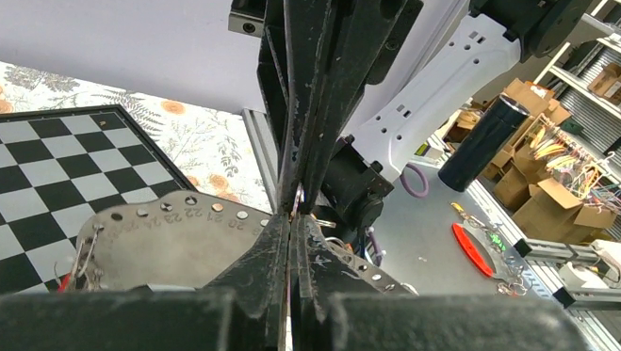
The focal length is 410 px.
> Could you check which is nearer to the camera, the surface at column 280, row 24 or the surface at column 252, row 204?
the surface at column 280, row 24
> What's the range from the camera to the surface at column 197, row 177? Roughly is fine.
0.54 m
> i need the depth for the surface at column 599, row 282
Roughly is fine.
0.81 m
